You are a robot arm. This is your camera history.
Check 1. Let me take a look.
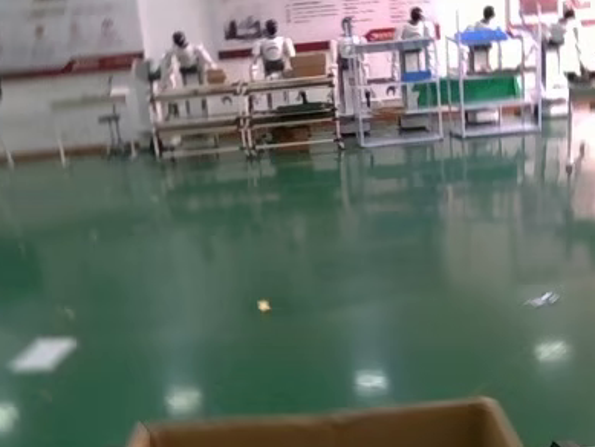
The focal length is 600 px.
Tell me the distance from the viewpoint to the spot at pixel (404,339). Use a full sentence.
By my estimate, the spot at pixel (404,339) is 2.54 meters from the camera.
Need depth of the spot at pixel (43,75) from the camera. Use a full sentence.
Measured from the camera, the spot at pixel (43,75) is 6.78 meters away.
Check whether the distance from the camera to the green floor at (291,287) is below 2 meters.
no
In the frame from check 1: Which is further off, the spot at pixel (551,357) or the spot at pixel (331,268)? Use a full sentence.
Between the spot at pixel (551,357) and the spot at pixel (331,268), the greater distance from the camera belongs to the spot at pixel (331,268).
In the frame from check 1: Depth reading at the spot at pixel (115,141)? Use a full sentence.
The distance between the lens and the spot at pixel (115,141) is 6.99 meters.
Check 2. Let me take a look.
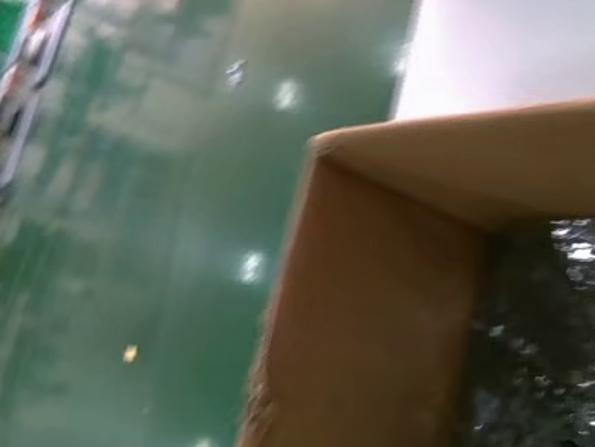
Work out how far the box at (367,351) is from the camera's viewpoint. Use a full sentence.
In camera coordinates, the box at (367,351) has a depth of 0.27 meters.
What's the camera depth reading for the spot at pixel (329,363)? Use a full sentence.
The range from the camera to the spot at pixel (329,363) is 0.26 meters.
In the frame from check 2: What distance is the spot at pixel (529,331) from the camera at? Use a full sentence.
The scene depth at the spot at pixel (529,331) is 0.29 meters.
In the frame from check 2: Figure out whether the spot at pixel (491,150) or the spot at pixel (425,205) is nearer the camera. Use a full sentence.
Comparing the spot at pixel (425,205) with the spot at pixel (491,150), the nearer to the camera is the spot at pixel (491,150).
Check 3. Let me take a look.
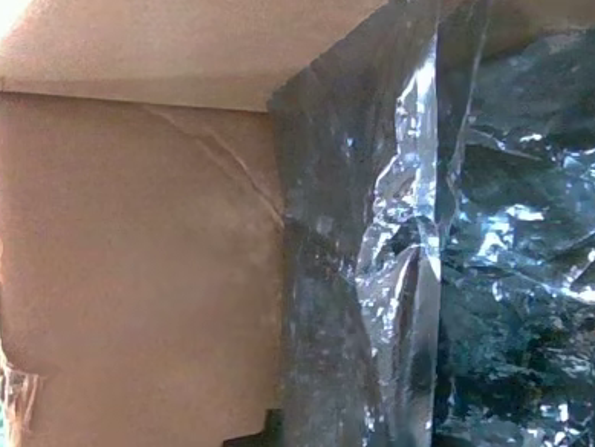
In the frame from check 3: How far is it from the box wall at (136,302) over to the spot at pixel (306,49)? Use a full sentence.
Between the box wall at (136,302) and the spot at pixel (306,49), the distance is 0.12 meters.
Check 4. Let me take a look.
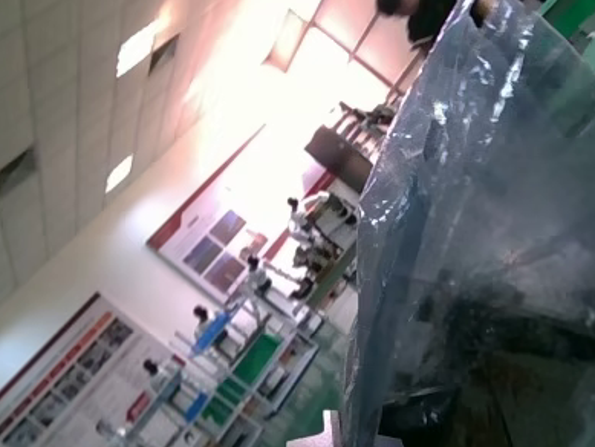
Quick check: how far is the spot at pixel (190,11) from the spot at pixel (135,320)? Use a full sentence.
The vector from the spot at pixel (190,11) to the spot at pixel (135,320) has a length of 3.89 meters.
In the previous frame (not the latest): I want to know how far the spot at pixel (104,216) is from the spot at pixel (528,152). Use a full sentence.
The distance separating the spot at pixel (104,216) and the spot at pixel (528,152) is roughly 0.16 meters.
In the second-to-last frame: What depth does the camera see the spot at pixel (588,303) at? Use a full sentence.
From the lens, the spot at pixel (588,303) is about 0.18 meters away.
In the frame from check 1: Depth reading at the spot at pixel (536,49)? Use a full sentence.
The depth of the spot at pixel (536,49) is 6.53 meters.
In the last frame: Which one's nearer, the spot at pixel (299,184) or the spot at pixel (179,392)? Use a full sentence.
When the spot at pixel (299,184) and the spot at pixel (179,392) are compared by distance to the camera, the closer is the spot at pixel (179,392).
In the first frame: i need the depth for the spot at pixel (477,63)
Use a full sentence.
The spot at pixel (477,63) appears at a camera distance of 6.48 meters.
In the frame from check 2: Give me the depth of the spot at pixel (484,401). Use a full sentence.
The z-distance from the camera to the spot at pixel (484,401) is 0.29 meters.
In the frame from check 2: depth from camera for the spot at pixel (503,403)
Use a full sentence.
Seen from the camera, the spot at pixel (503,403) lies at a depth of 0.29 meters.
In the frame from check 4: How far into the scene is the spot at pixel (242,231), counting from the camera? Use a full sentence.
By my estimate, the spot at pixel (242,231) is 8.55 meters from the camera.
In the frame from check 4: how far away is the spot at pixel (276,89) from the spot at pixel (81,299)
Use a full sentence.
The spot at pixel (81,299) and the spot at pixel (276,89) are 4.35 meters apart.
